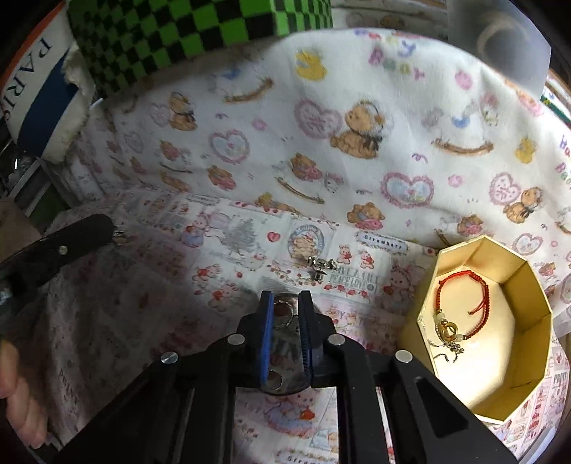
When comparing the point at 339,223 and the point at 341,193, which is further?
the point at 339,223

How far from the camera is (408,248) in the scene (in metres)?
0.156

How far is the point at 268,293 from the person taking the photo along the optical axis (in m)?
0.110

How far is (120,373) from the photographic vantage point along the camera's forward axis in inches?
4.42

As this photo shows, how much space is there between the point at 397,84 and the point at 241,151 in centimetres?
11.8

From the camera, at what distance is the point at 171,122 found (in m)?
0.146

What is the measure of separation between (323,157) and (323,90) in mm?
47

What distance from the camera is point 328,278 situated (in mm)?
151

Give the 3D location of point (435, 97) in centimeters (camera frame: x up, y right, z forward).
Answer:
(7.1, 7.4, 7.1)

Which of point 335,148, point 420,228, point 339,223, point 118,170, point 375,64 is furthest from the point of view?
point 118,170

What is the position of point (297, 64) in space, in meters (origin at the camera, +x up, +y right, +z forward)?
(0.091, 0.006, 0.086)

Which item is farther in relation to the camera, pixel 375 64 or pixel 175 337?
pixel 175 337

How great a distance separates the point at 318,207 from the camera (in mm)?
173

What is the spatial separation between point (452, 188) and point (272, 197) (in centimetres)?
14.1

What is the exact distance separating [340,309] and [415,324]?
53mm

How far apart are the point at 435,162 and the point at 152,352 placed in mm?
229

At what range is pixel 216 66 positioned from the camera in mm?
98

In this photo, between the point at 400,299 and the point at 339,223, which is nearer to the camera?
the point at 400,299

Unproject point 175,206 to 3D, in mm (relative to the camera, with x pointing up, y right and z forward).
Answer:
(37, -119, 212)

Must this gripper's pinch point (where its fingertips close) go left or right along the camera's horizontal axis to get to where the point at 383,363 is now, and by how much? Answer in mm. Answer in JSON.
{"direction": "right", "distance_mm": 35}

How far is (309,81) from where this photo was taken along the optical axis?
9.3cm

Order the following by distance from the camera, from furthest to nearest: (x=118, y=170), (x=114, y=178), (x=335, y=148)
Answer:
1. (x=114, y=178)
2. (x=118, y=170)
3. (x=335, y=148)

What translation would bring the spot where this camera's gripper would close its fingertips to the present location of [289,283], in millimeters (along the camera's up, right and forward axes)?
(6, 1, 23)

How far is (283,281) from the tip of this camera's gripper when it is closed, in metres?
0.026

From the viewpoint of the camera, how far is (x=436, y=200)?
12.0 centimetres

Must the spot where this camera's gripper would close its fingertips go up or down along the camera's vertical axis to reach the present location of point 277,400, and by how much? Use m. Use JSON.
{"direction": "down", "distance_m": 0.059}

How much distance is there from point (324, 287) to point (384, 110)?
117mm
